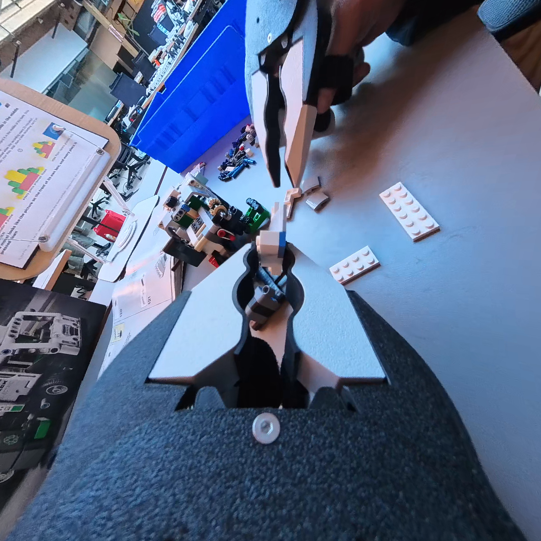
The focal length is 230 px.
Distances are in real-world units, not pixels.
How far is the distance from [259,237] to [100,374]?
0.382 meters

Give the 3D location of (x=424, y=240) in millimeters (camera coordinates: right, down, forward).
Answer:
(97, -19, 144)

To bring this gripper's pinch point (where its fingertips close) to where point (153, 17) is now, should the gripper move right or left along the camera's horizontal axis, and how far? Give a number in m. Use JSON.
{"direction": "left", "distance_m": 2.288}

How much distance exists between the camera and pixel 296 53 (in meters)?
0.172

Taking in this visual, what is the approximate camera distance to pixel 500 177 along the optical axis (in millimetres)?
132

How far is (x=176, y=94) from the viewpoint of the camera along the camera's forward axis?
0.366 metres

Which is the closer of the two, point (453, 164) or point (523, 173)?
point (523, 173)

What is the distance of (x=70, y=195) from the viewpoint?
1.290ft

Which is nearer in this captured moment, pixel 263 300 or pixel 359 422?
pixel 359 422

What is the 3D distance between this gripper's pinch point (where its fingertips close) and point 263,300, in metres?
0.046

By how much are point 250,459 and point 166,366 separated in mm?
35

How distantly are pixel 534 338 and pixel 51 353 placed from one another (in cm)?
54.5

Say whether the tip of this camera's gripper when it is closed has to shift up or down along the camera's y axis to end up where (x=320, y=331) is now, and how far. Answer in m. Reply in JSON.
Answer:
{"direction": "down", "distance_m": 0.035}

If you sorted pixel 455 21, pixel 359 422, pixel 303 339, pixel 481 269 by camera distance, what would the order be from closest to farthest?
pixel 359 422 < pixel 303 339 < pixel 481 269 < pixel 455 21

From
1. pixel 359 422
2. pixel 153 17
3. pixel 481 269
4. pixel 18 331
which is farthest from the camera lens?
pixel 153 17

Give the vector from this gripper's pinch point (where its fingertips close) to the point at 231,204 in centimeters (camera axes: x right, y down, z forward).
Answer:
(-5.4, -7.7, 16.1)

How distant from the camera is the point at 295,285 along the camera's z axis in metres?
0.101

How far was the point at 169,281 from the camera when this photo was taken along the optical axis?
0.303m

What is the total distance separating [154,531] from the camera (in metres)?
0.037

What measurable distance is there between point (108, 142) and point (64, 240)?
0.216m

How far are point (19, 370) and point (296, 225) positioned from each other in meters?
0.448

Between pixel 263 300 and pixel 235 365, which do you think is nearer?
pixel 235 365

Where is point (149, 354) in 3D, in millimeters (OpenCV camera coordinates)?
(-37, 26, 70)

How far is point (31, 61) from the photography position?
4.741 metres

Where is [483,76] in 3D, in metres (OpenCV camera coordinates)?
(0.153, -0.139, 0.163)

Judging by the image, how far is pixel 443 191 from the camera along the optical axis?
14.8 centimetres

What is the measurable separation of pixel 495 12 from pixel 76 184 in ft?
1.930
